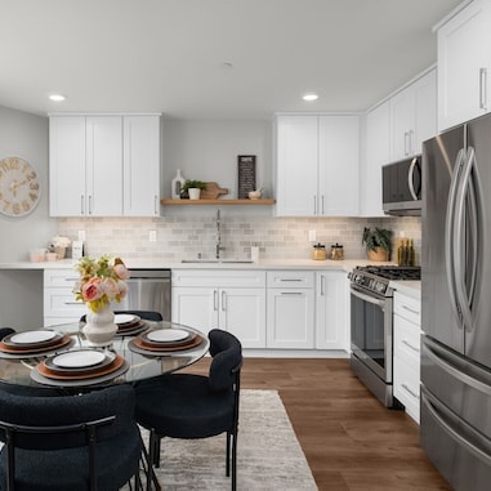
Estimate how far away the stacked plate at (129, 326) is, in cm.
247.1
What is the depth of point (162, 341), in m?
2.131
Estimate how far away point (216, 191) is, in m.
4.799
